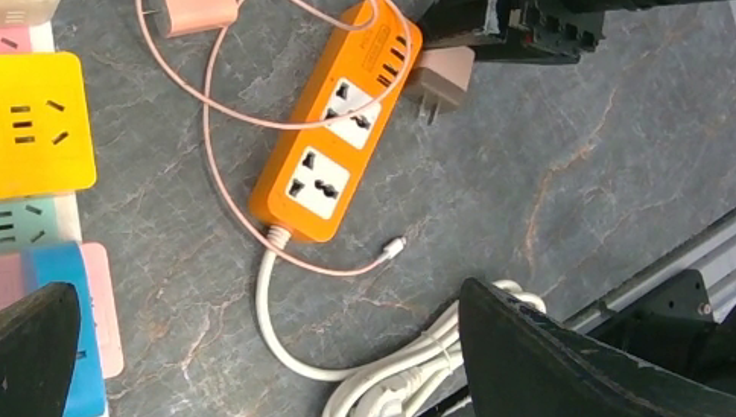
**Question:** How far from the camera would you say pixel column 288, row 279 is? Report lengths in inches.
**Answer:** Around 16.3 inches.

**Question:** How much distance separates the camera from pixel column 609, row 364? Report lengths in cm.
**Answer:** Around 10.2 centimetres.

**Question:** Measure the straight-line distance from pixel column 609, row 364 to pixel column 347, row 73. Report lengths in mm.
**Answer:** Around 329 millimetres.

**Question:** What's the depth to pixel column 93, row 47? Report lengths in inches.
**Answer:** Around 13.9 inches.

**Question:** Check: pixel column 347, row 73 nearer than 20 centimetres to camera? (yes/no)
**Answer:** No.

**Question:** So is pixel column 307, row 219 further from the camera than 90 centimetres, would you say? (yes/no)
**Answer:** No.

